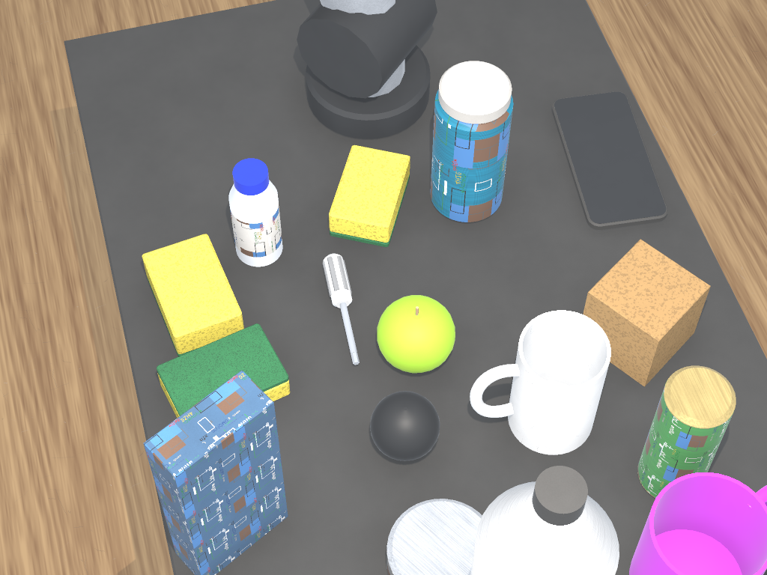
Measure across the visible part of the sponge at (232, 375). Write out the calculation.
Real span ≈ 9.6 cm
Edge pixels: (170, 402), (277, 356)
Span in the image = √((277 - 170)² + (402 - 356)²) = 116 px
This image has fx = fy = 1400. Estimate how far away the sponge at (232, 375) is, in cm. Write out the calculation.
Distance from the camera = focal length · real span / span in the image = 1400 · 9.6 / 116 = 115.9 cm
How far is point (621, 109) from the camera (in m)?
1.351
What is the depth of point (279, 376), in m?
1.158
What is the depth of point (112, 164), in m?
1.321
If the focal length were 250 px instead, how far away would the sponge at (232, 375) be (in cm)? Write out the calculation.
Distance from the camera = focal length · real span / span in the image = 250 · 9.6 / 116 = 20.7 cm
